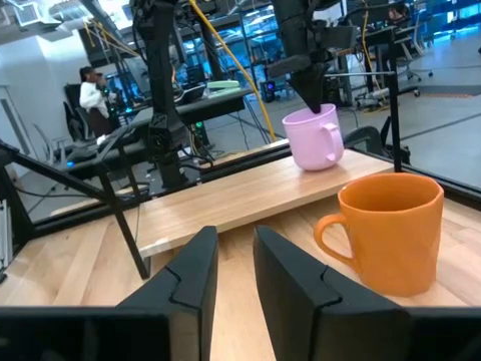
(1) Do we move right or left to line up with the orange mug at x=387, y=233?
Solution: Right.
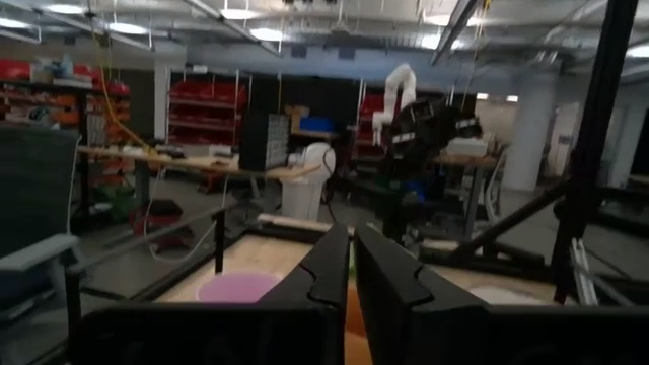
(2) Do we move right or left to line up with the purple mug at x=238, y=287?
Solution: Left.
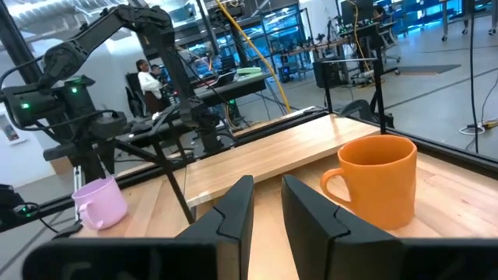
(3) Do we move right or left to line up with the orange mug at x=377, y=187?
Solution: Right.
